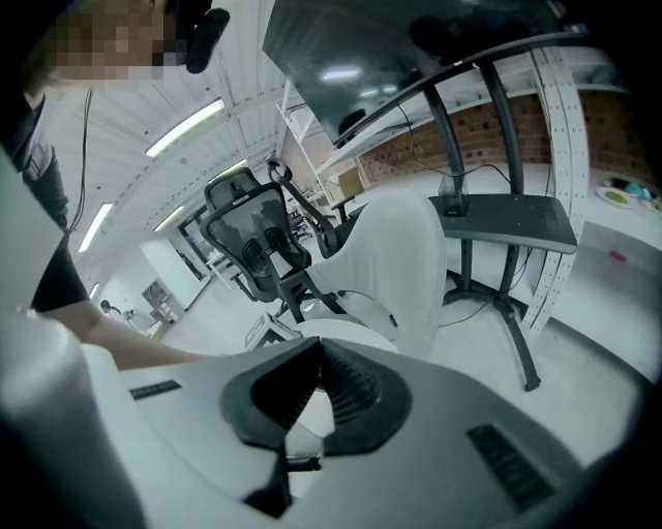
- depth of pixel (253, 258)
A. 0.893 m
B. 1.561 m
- A. 0.893 m
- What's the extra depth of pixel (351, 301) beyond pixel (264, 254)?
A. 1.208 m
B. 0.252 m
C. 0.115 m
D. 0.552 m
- B. 0.252 m
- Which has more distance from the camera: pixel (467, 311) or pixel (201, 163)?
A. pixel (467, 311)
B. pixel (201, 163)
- B. pixel (201, 163)
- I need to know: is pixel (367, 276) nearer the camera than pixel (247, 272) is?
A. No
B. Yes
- B. Yes
